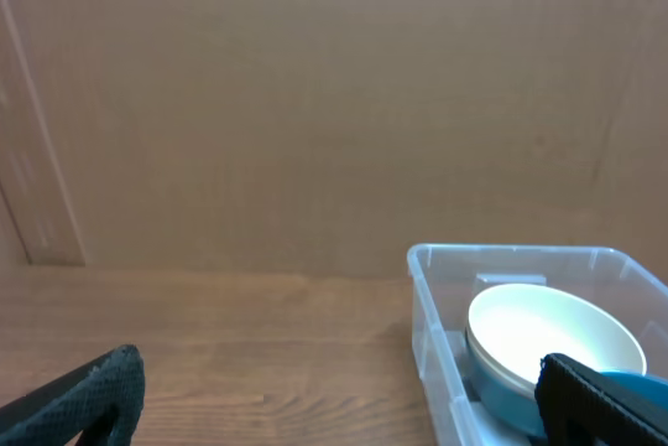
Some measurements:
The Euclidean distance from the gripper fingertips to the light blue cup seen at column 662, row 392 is 9.0 inches.
